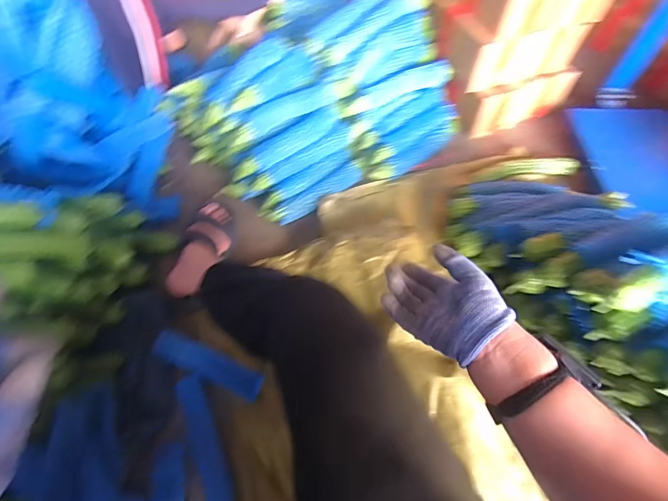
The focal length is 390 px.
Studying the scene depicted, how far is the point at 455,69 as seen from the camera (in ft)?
3.563

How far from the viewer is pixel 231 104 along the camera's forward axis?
919mm

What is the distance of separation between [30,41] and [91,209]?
1.248 ft

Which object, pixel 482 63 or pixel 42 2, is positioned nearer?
pixel 42 2

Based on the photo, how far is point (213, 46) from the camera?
1283mm

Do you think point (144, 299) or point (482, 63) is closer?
point (144, 299)

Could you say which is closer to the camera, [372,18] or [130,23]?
[130,23]

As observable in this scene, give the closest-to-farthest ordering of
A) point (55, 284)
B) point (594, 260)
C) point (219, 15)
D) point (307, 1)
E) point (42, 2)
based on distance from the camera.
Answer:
1. point (594, 260)
2. point (55, 284)
3. point (42, 2)
4. point (219, 15)
5. point (307, 1)

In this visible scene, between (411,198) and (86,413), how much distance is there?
83.1cm

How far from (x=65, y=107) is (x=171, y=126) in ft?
0.763

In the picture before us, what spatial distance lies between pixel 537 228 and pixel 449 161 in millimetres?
516

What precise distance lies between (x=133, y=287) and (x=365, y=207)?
56.1 cm

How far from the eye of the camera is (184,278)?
0.793 m

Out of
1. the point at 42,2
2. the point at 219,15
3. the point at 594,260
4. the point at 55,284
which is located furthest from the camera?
the point at 219,15

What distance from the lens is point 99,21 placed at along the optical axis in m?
0.904

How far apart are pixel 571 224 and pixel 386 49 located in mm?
659

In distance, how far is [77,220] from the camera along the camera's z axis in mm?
748

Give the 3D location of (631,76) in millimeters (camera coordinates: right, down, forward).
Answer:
(829, -481, 1127)

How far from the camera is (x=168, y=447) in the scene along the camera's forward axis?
0.674 meters

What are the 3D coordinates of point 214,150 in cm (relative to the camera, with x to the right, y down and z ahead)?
(-31.7, -26.3, 103.4)

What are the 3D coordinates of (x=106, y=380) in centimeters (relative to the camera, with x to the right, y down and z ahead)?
(-42.9, 24.6, 70.7)

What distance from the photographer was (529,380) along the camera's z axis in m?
0.351

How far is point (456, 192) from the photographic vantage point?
104.4 centimetres
